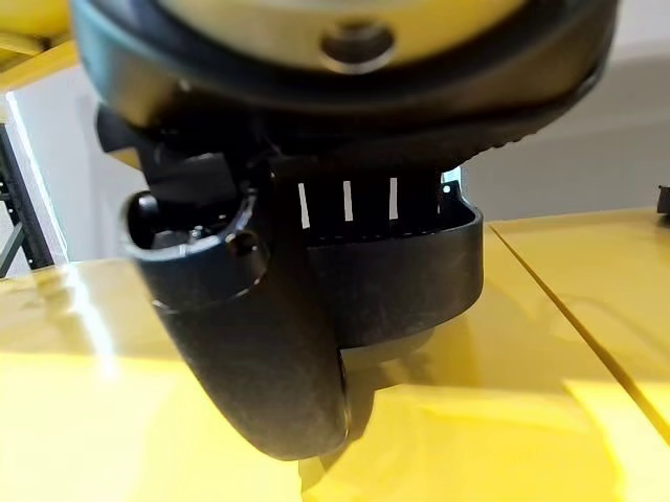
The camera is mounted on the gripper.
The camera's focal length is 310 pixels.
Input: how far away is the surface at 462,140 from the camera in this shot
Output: 63 mm.
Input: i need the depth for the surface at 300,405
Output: 78 mm.
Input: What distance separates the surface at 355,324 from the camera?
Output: 91 mm.
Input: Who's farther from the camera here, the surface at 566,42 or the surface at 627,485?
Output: The surface at 627,485.
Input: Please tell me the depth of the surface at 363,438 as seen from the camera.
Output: 116 mm.
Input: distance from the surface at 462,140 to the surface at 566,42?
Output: 21 mm.
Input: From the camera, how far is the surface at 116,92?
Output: 54 mm.
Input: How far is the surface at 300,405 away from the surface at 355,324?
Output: 26 mm.
